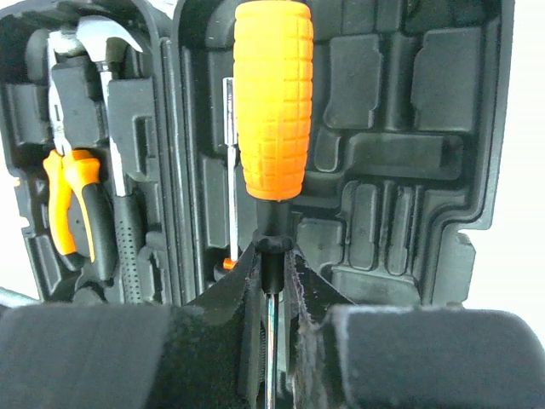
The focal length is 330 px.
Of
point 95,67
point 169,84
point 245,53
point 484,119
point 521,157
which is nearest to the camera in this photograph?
point 245,53

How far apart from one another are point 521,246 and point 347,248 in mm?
82

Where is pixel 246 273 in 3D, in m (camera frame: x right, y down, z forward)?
(-0.009, 0.020, 0.104)

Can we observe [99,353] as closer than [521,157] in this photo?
Yes

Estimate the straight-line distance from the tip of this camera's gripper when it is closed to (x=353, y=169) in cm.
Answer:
5.9

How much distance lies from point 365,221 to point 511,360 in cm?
12.9

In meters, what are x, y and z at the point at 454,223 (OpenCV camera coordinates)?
(0.073, 0.006, 0.136)

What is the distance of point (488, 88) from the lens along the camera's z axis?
122mm

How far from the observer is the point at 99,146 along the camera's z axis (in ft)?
0.697

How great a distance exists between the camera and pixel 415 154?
157 millimetres

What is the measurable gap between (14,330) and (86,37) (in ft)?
0.693

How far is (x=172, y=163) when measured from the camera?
185mm

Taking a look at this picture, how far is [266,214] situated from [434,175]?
0.087 metres

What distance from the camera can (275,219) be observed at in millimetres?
122

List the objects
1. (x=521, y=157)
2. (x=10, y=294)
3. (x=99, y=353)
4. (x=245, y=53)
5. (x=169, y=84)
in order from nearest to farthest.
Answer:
(x=99, y=353) < (x=245, y=53) < (x=521, y=157) < (x=169, y=84) < (x=10, y=294)

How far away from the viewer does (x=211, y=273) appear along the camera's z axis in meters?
0.201

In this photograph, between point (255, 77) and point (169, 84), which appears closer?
point (255, 77)

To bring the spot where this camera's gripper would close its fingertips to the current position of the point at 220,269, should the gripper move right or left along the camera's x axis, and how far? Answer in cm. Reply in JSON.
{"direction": "left", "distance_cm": 3.1}

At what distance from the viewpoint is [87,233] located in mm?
231

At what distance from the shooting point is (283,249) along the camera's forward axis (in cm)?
12.6

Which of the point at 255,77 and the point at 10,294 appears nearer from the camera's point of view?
the point at 255,77

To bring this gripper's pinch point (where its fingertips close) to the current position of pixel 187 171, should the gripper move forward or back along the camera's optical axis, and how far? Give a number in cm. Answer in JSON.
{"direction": "forward", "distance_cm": 3.3}

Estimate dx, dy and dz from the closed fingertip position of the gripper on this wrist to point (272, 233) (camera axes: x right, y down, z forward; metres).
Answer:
(0.000, -0.009, -0.024)

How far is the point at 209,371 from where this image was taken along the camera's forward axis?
5.4 centimetres

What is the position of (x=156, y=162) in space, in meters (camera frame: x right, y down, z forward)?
(-0.071, -0.028, 0.199)

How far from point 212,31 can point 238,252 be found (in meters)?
0.122
